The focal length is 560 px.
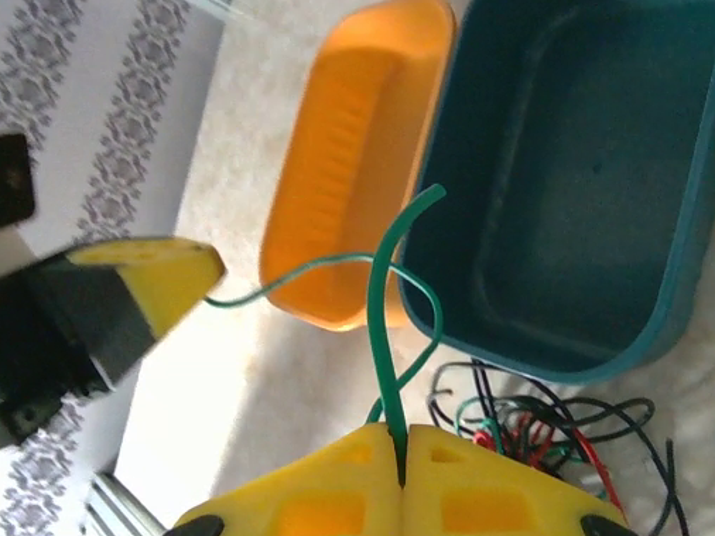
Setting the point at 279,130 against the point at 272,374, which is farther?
the point at 279,130

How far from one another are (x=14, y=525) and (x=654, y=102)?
33.97 inches

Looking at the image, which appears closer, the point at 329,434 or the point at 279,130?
the point at 329,434

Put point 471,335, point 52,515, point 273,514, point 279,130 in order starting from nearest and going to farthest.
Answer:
point 273,514 → point 471,335 → point 279,130 → point 52,515

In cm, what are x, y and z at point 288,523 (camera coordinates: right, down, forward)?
(-0.8, 3.2, 7.1)

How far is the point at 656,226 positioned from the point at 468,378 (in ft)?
0.49

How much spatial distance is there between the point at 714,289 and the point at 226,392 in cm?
46.8

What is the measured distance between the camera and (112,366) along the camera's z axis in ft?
0.81

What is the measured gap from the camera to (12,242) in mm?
267

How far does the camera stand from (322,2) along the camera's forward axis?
2.022 ft

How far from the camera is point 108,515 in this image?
748 millimetres

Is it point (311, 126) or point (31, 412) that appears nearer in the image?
point (31, 412)

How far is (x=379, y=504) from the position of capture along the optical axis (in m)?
0.07

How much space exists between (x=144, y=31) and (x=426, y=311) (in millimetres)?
700

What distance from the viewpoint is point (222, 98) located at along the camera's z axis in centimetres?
76.3

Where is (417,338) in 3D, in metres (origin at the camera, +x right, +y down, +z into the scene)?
(0.044, 0.051, 0.406)

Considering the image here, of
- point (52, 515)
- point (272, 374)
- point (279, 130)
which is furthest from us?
point (52, 515)

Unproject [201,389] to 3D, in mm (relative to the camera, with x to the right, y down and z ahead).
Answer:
(-172, 134, 632)

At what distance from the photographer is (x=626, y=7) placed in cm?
32.5

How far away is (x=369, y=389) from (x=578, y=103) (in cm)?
25.4

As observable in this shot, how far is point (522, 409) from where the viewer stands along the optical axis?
0.30 metres

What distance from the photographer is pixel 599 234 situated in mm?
312

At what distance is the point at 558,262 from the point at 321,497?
28.7 centimetres
